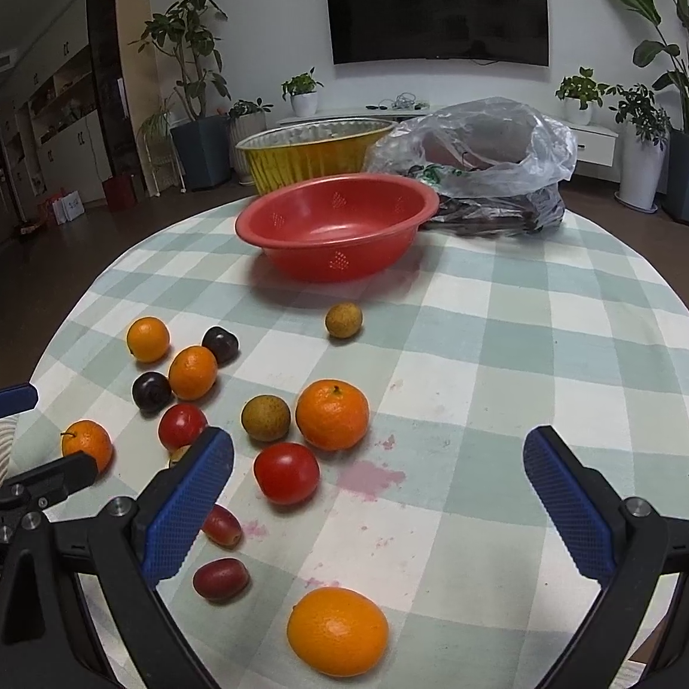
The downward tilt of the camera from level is 41 deg.
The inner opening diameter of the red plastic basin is 18.0 centimeters.
